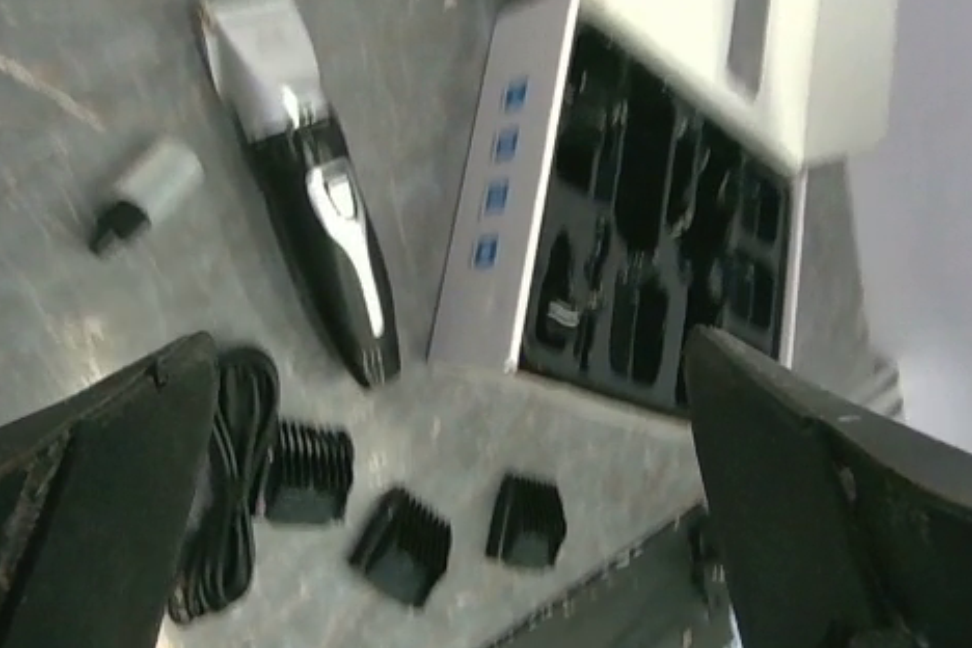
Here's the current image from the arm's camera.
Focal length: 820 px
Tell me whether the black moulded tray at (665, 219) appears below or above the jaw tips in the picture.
The black moulded tray at (665, 219) appears above the jaw tips in the picture.

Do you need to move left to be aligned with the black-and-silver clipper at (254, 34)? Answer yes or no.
Yes

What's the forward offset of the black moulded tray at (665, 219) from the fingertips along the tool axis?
243mm ahead.

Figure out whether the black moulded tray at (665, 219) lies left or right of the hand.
That's right.

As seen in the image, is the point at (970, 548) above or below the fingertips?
The point at (970, 548) appears below the fingertips in the image.

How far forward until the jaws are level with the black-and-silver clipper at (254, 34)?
Close to 200mm.

